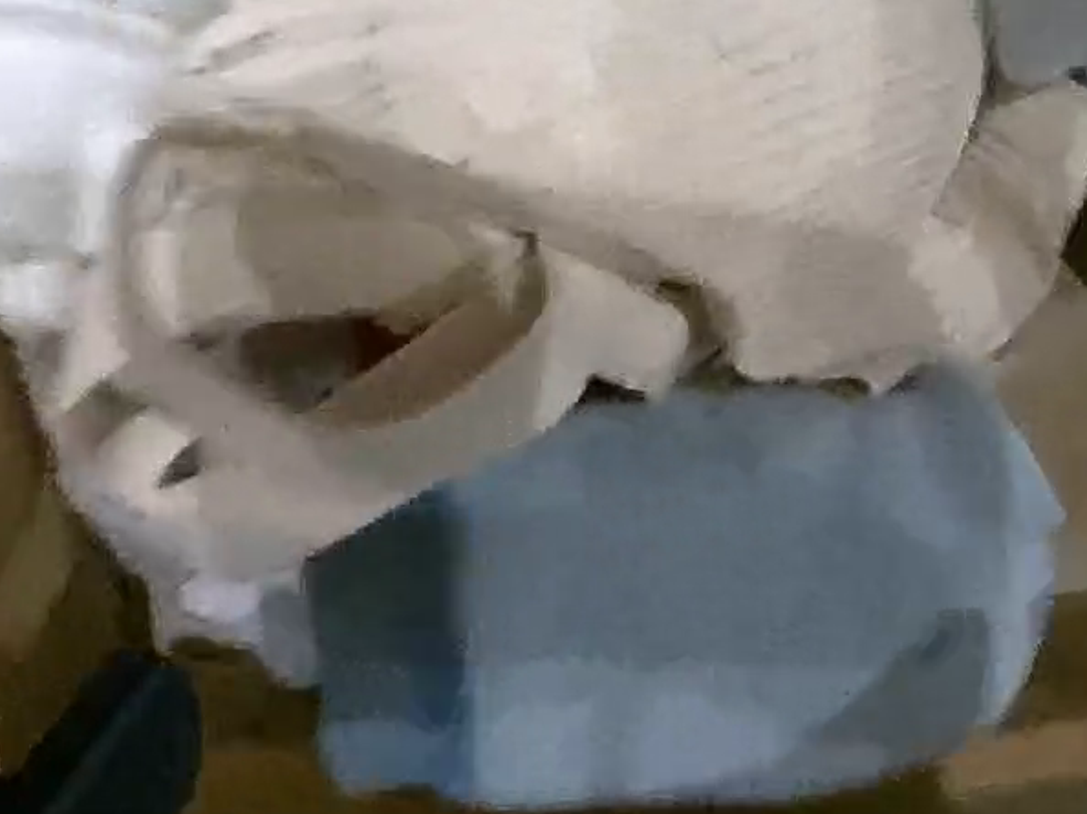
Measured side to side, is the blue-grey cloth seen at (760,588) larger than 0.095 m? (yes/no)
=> No
